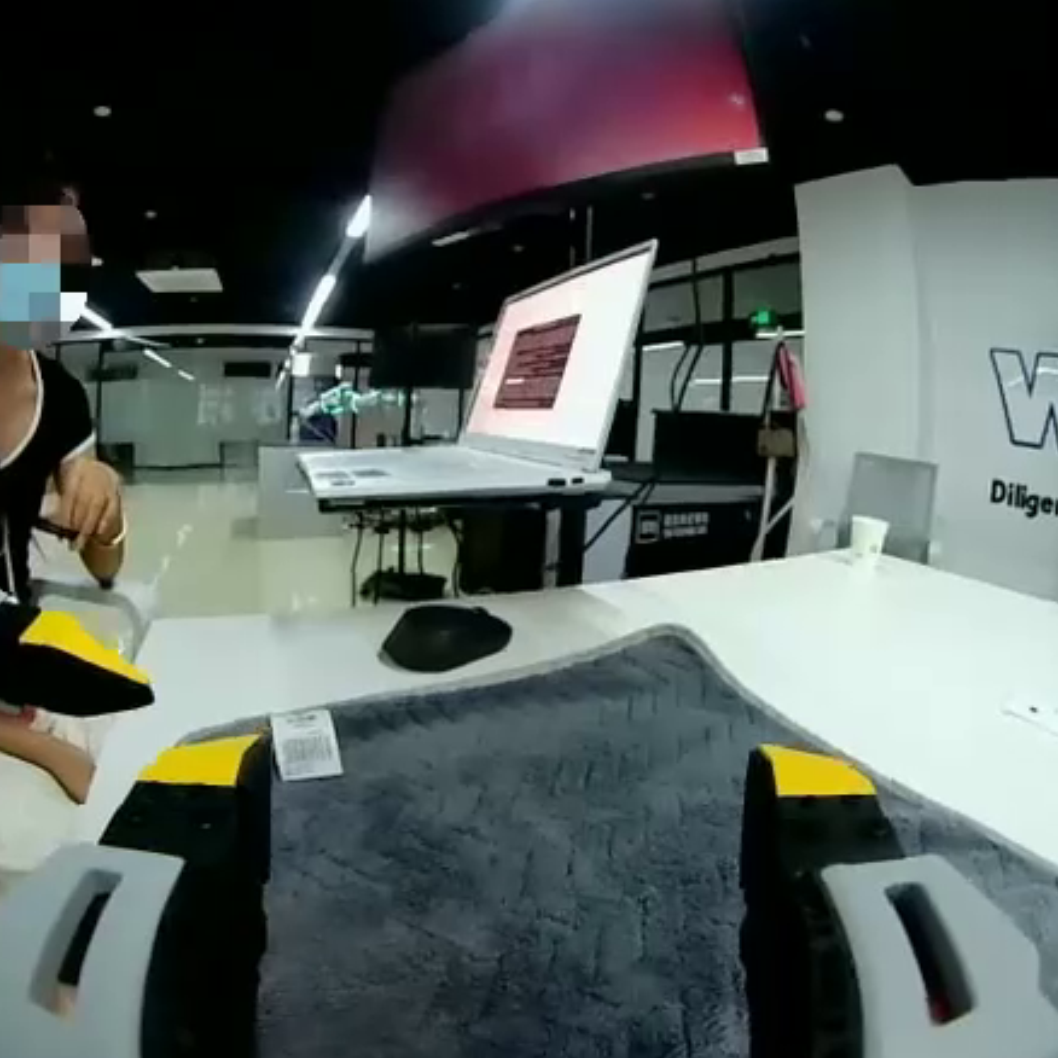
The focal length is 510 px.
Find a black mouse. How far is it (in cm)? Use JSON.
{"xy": [445, 634], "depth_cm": 35.8}
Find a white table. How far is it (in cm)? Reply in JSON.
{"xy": [902, 641], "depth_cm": 38.8}
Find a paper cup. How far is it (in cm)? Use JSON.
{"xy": [868, 537], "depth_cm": 69.5}
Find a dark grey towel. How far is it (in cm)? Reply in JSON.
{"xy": [539, 858], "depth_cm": 16.9}
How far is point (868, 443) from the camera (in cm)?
192.7
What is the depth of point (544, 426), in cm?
54.3
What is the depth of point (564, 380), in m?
0.528
